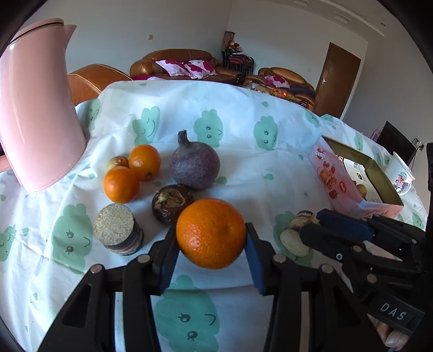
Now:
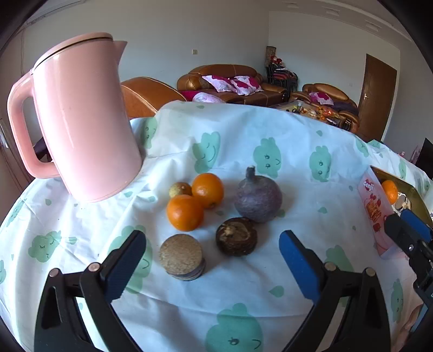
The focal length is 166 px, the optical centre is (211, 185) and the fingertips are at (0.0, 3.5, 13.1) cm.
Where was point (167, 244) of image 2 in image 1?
[101, 215]
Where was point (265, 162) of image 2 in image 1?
[206, 133]
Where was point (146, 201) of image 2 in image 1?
[86, 178]
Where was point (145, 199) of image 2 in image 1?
[85, 177]
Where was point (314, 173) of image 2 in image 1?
[259, 142]
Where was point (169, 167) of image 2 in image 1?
[109, 144]
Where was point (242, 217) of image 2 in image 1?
[178, 184]
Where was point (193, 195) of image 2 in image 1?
[130, 167]
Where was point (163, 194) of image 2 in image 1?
[101, 170]
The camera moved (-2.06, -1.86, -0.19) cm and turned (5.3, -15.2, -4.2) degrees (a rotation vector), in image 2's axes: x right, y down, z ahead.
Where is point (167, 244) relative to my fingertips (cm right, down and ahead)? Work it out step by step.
Match in image 1: (101, 215)
Lens distortion: large, but it has little effect on this depth
Without the rotation = (101, 215) rotated by (-5.3, 15.2, 4.2) degrees = (153, 221)
Parallax in y = 221 - 244 = -23 px
Pixels from centre = 221 - 185 = 36 px
Depth = (focal length · move down - pixels from centre · move ahead) / parallax = (166 · (-1.86) - 36 · (-0.19)) / (-23) = (-308.76 - (-6.84)) / (-23) = -301.92 / (-23) = 13.1 cm
Right of the camera ≈ -3.7 cm
Down from the camera ≈ 5.0 cm
Offset = (right, down, depth) - fingertips = (-3.7, 5.0, 13.1) - (0.0, 3.5, 13.1) = (-3.7, 1.5, 0.0) cm
Between the fingers? maybe
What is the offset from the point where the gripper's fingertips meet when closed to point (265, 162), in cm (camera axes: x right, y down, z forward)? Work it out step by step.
Match in image 1: (206, 133)
Lens distortion: too large to triangulate
Depth ≈ 23.9 cm
Right of the camera ≈ 8.1 cm
Down from the camera ≈ -3.5 cm
Offset = (right, down, depth) - fingertips = (8.1, -3.5, 23.9) - (0.0, 3.5, 13.1) = (8.1, -7.0, 10.8) cm
Between the fingers? no
